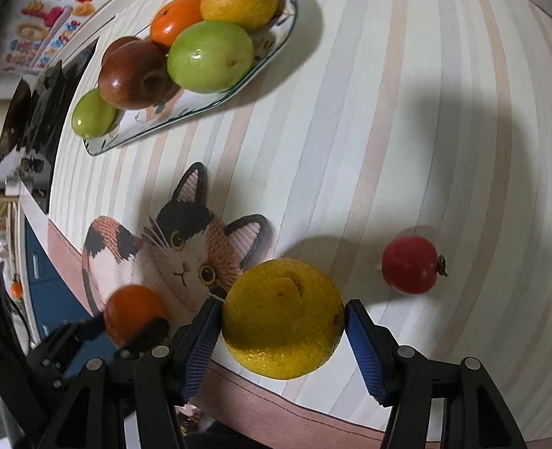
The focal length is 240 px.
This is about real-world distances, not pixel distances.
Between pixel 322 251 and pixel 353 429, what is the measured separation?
0.14 meters

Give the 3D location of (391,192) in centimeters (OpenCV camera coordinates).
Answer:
(6.6, -1.9, 12.8)

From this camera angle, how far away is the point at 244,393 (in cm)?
16.5

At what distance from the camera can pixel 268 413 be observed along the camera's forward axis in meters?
0.16

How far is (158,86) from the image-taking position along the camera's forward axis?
0.489ft

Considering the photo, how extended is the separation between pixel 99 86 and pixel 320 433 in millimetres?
336

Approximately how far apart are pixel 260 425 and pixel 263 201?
0.627 ft

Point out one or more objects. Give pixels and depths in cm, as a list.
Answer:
- yellow citrus [282,318]: 8.7 cm

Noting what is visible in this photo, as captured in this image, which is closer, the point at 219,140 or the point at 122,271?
the point at 219,140

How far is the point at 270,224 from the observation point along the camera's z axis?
15.5cm

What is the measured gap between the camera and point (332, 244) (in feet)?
0.46

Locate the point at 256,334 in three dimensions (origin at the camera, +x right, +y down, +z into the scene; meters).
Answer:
(-0.008, 0.043, 0.088)

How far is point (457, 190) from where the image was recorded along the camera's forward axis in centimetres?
11.2

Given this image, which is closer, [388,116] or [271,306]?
[271,306]

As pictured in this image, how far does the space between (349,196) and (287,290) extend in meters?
0.07

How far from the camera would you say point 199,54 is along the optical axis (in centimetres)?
11.1

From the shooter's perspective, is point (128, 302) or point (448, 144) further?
point (128, 302)

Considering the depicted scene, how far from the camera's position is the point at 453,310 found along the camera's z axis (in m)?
0.11
